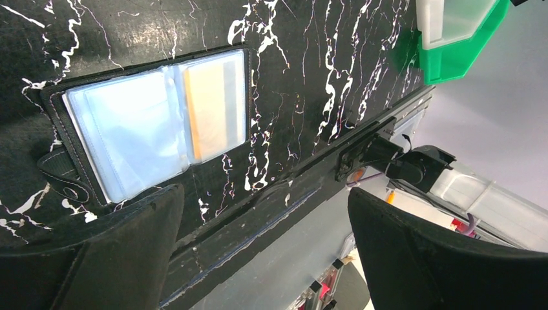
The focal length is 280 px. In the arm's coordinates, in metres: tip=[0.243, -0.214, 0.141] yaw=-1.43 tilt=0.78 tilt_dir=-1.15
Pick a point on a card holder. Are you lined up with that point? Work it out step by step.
Card holder: pixel (154, 123)
Spot straight below the gripper: (162, 112)
Error right in the picture ≈ -0.008 m
Error up in the picture ≈ -0.006 m
Picture right, in the arm's axes = (cos(yaw), sin(yaw)) = (cos(-1.43), sin(-1.43)) = (0.140, -0.990)
Picture up, in the arm's axes = (-sin(yaw), cos(yaw)) = (0.990, 0.140)
Move = error right × picture right + error up × picture up = -0.008 × (0.140, -0.990) + (-0.006) × (0.990, 0.140) = (-0.007, 0.007) m
Goal = tip + move = (0.243, -0.214) + (-0.007, 0.007) = (0.236, -0.207) m
Length of the move = √((-0.007)² + 0.007²) = 0.010 m
Lined up (within 0.02 m)? 0.010 < 0.02, so yes
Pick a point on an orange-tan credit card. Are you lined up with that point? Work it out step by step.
Orange-tan credit card: pixel (207, 103)
Spot straight below the gripper: (162, 112)
Error right in the picture ≈ 0.038 m
Error up in the picture ≈ -0.006 m (as if seen from straight overhead; perspective puts the point's pixel above the landing spot)
Picture right, in the arm's axes = (cos(yaw), sin(yaw)) = (cos(-1.43), sin(-1.43)) = (0.140, -0.990)
Picture up, in the arm's axes = (-sin(yaw), cos(yaw)) = (0.990, 0.140)
Move = error right × picture right + error up × picture up = 0.038 × (0.140, -0.990) + (-0.006) × (0.990, 0.140) = (-0.001, -0.038) m
Goal = tip + move = (0.243, -0.214) + (-0.001, -0.038) = (0.242, -0.252) m
Length of the move = √((-0.001)² + (-0.038)²) = 0.038 m
Lined up (within 0.02 m)? 0.038 ≥ 0.02, so no
